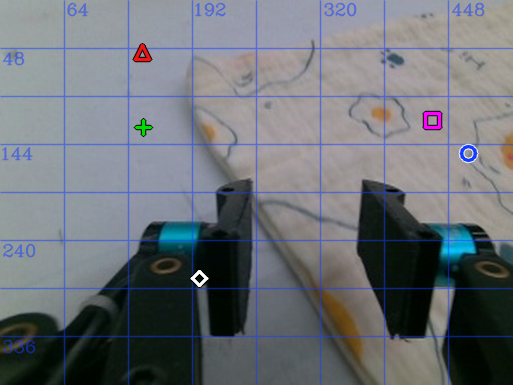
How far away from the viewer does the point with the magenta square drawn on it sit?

16.5 cm

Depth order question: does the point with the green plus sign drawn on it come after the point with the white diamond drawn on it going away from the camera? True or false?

true

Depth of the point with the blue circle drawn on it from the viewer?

15.5 cm

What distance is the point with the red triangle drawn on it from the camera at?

17.4 cm

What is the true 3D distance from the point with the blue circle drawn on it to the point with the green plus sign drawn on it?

14.5 cm

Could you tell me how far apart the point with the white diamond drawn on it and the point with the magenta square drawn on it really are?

14.3 cm

